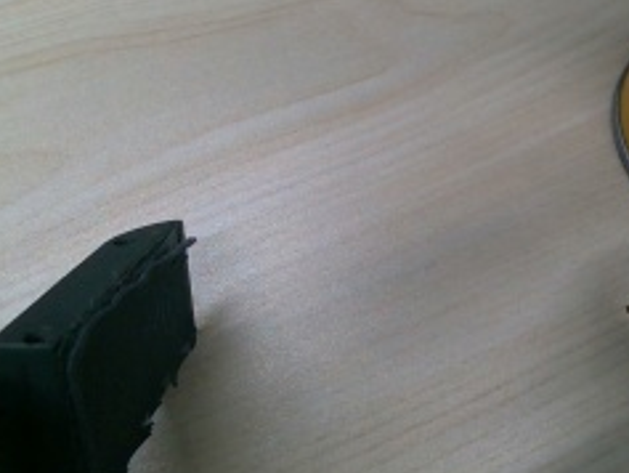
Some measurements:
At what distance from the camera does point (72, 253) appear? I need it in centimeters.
It's roughly 12.0 centimetres from the lens.

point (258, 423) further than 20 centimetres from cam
no

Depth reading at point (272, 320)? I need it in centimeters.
Point (272, 320) sits about 11.0 centimetres away.

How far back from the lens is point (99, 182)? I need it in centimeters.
That's 12.7 centimetres.

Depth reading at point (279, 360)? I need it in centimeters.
It's 10.6 centimetres away.

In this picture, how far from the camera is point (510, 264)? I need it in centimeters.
It's about 11.0 centimetres away.

